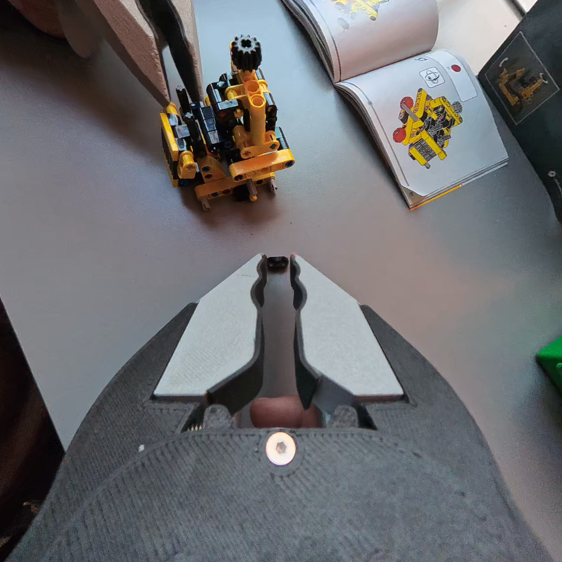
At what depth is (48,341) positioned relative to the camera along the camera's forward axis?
0.142 metres

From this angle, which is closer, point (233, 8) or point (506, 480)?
point (506, 480)

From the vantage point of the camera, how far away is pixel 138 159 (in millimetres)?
170

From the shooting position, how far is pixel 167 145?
0.137m

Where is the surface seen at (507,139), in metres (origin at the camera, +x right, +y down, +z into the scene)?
(0.189, -0.119, 0.206)

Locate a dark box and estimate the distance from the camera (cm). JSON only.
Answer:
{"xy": [531, 98], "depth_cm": 18.6}

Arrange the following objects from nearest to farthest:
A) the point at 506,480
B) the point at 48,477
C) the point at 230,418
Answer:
the point at 230,418, the point at 506,480, the point at 48,477

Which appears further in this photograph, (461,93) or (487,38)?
(487,38)

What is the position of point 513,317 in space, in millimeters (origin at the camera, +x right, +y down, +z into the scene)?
(165, 26, 176)

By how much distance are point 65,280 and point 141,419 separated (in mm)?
139

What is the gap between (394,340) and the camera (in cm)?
8.1

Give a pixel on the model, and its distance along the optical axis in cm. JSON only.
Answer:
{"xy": [237, 136], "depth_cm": 12.8}

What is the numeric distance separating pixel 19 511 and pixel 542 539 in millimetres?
434

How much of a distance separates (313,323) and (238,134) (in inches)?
4.15

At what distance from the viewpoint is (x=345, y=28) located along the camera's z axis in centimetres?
18.8

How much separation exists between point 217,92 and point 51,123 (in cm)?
13.7

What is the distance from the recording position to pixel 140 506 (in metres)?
0.042

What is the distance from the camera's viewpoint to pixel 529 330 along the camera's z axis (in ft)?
0.574

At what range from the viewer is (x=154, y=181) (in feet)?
0.551
